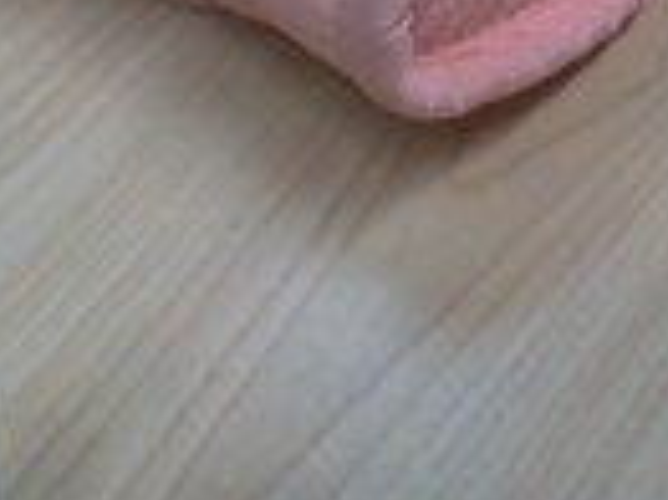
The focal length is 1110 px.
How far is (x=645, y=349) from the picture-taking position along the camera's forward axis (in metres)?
0.12

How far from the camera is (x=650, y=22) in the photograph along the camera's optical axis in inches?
6.17

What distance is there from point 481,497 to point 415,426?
11 millimetres

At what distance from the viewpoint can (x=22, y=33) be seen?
0.566 feet

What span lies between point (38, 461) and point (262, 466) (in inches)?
1.02

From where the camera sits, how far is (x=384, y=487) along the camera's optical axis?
11.8 cm

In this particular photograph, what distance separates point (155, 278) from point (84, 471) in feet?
0.09

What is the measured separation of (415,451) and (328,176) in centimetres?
4.2

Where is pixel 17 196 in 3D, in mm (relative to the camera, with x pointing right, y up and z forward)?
(-42, 7, 152)

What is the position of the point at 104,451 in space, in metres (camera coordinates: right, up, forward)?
(-0.026, -0.023, 0.126)

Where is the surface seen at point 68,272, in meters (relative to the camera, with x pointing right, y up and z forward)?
(-0.033, -0.003, 0.143)

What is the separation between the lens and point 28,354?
13.6 centimetres

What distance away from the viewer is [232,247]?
0.464 ft

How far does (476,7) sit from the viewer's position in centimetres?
15.1

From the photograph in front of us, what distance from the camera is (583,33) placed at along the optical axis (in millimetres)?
149

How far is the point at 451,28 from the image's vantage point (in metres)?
0.15
